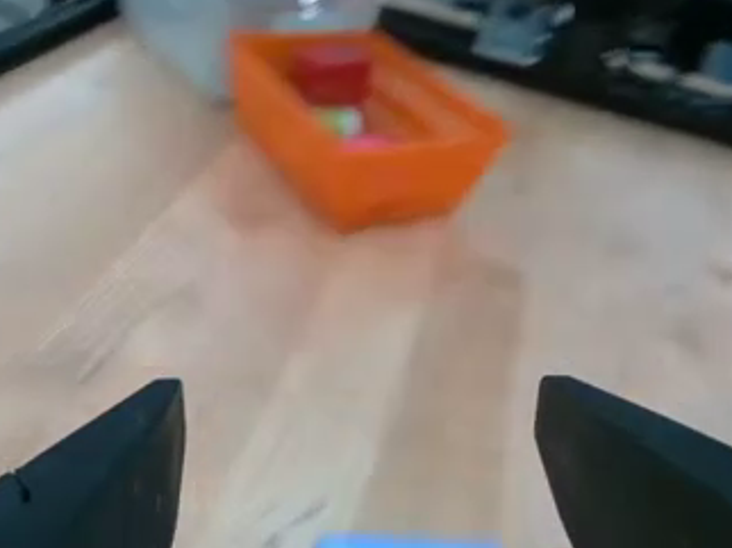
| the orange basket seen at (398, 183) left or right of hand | Right |
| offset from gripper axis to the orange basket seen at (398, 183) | Right by 0.046 m, down by 0.032 m |
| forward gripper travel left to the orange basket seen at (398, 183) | 0.282 m |
